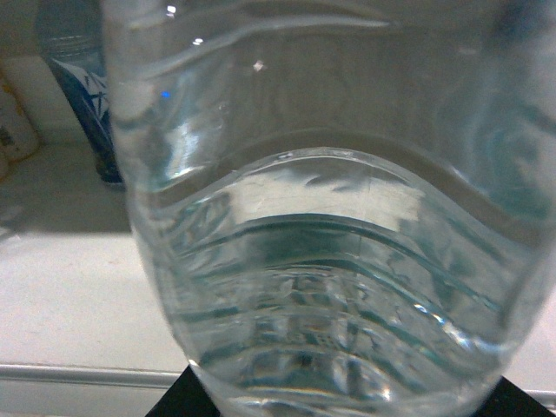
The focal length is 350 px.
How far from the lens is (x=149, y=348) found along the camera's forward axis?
0.788ft

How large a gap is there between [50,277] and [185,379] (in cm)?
28.9

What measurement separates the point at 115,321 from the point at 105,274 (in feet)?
0.180

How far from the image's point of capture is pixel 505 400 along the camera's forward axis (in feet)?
0.230

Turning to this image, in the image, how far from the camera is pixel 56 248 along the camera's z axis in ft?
1.088

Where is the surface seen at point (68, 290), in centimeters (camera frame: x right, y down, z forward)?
(-18.2, 6.2, 28.9)

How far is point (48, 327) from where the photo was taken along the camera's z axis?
26.2cm

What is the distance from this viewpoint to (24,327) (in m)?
0.264

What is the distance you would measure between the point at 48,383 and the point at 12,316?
76mm

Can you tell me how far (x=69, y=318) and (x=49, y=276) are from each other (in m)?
0.060

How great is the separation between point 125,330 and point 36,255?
146 mm

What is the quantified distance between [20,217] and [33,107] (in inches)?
6.66

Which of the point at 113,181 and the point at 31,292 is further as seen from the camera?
the point at 113,181

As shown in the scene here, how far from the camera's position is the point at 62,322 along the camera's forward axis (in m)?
0.264

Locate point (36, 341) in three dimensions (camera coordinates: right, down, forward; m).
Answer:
(-0.183, 0.092, 0.254)

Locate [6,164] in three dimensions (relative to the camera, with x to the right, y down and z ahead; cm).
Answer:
(-36.5, -7.0, 44.9)

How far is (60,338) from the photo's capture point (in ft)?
0.833

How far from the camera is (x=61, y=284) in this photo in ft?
0.967

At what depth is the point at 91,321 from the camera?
0.262 meters
